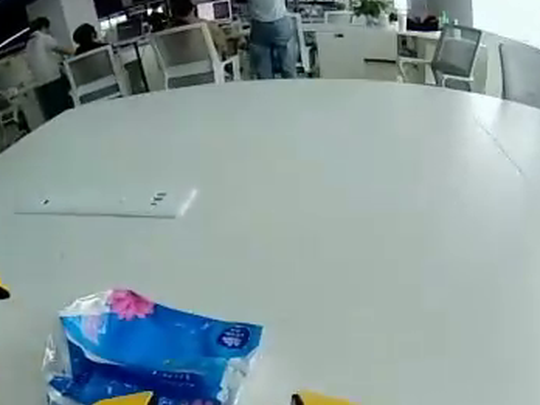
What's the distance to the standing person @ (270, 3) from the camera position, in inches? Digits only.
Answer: 85.4
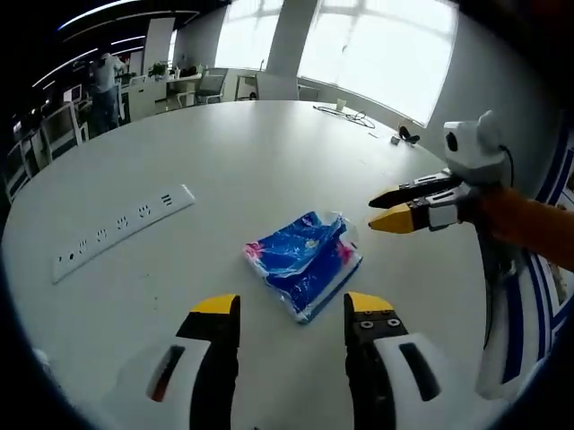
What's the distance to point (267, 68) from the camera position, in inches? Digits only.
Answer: 86.6
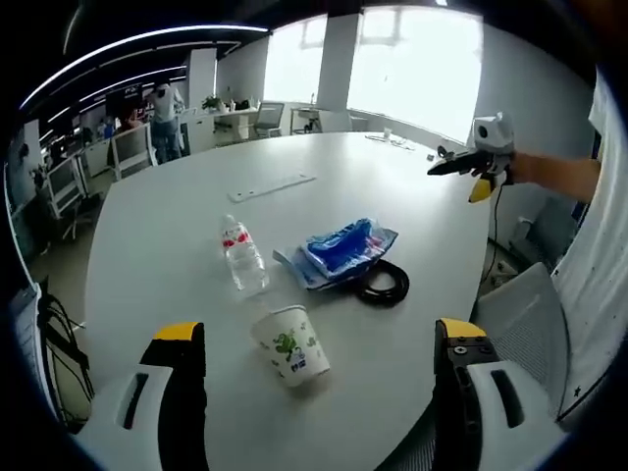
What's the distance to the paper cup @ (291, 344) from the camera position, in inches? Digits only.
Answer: 7.4
